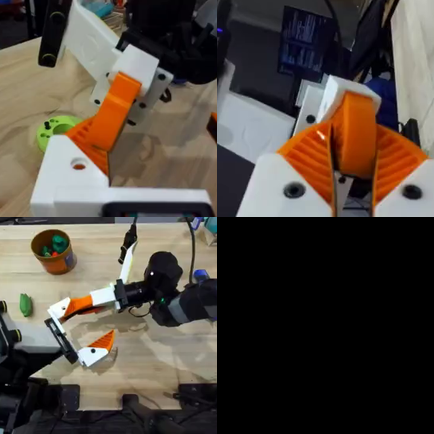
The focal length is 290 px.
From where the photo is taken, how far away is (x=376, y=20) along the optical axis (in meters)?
0.978

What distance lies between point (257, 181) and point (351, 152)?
4.5 cm

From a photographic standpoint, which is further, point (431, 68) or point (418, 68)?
point (418, 68)

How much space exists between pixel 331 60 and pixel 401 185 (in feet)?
7.033

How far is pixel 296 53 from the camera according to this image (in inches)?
88.20

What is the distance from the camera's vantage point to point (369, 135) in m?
0.145

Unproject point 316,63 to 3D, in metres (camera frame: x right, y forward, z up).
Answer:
(-0.066, 2.287, 0.348)

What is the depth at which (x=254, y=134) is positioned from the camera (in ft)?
0.968

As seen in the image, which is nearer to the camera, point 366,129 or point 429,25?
point 366,129

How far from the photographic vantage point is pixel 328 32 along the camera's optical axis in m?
2.040

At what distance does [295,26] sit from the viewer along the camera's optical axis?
2045mm

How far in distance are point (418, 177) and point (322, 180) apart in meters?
0.041

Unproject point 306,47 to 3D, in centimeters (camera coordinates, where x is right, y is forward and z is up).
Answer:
(-13.9, 217.7, 45.5)

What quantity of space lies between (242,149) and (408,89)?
36.3 cm

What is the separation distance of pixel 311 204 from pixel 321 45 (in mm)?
2093

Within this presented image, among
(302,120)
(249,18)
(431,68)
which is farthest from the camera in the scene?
(249,18)

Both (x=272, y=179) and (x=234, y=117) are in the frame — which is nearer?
(x=272, y=179)

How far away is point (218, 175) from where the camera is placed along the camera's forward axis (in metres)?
2.169

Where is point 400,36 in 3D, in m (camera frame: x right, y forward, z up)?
(0.186, 0.704, 0.178)

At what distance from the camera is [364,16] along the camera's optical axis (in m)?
1.249

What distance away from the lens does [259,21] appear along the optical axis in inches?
138.97

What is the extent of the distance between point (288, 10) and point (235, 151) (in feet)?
5.883

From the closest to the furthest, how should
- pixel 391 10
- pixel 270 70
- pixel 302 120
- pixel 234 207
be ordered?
pixel 302 120
pixel 391 10
pixel 234 207
pixel 270 70
